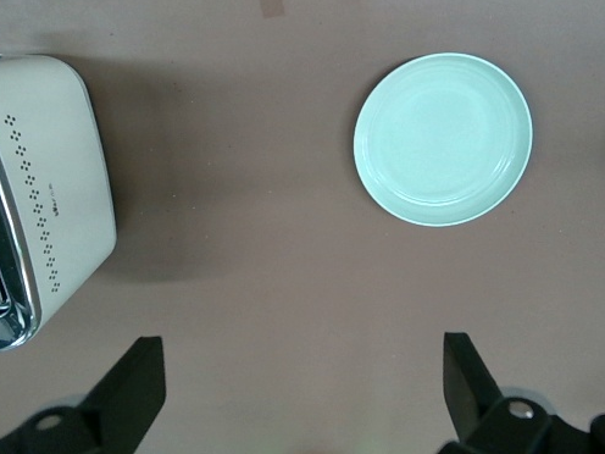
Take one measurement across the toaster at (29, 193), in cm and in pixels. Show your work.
True span ≈ 26.7 cm
Opposite edges: (29, 56), (29, 338)
Span in the image = 338 - 56 = 282 px
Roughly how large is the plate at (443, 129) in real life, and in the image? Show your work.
True span ≈ 20.1 cm
Opposite edges: (354, 140), (531, 140)
Span in the image = 531 - 354 = 177 px
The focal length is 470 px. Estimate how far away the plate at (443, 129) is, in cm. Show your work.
Depth = focal length × true span / span in the image = 470 × 20.1 / 177 = 53.4 cm
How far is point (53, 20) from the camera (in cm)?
50.5
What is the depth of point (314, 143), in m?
0.548
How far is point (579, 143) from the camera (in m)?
0.551
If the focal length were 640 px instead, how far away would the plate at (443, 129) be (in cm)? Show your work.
Depth = focal length × true span / span in the image = 640 × 20.1 / 177 = 72.7 cm
